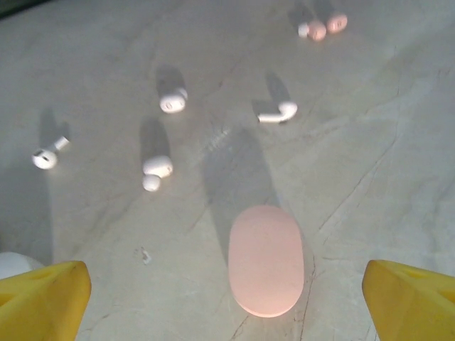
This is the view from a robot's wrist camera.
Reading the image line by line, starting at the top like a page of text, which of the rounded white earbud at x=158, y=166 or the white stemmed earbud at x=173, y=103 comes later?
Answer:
the rounded white earbud
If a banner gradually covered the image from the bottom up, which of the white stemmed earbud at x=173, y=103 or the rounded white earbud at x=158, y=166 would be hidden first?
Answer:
the rounded white earbud
